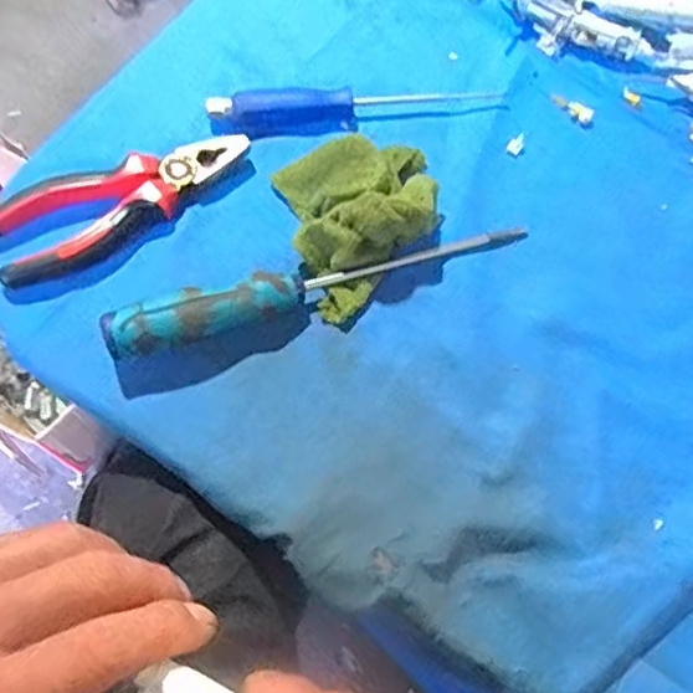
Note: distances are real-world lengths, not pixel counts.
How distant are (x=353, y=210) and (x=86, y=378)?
17.0cm

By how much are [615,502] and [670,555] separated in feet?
0.12

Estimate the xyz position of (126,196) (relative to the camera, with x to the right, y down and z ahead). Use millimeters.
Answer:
(-127, -86, 415)

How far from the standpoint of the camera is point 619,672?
13.63 inches

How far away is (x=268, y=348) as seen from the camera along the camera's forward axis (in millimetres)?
402

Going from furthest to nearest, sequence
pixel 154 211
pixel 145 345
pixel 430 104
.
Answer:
pixel 430 104 > pixel 154 211 > pixel 145 345

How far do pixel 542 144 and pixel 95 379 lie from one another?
313 millimetres

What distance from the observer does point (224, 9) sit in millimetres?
493

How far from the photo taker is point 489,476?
377 mm

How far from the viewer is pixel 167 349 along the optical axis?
388mm

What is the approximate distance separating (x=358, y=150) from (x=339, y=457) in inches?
7.02

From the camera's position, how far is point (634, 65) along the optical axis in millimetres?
491

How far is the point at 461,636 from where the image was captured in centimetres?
35.0

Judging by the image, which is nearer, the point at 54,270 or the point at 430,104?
the point at 54,270

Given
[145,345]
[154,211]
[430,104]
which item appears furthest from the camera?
[430,104]

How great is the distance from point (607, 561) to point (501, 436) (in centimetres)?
8.1

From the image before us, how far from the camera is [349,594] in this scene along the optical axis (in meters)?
0.35

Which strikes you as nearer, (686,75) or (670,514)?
(670,514)

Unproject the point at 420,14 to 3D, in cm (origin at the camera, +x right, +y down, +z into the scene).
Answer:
(5.2, -23.3, 50.3)

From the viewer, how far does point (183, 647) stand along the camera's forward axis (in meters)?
0.25

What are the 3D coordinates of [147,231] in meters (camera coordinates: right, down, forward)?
(-0.116, -0.067, 0.417)

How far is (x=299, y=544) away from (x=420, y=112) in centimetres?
28.5

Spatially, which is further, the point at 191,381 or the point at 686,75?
the point at 686,75
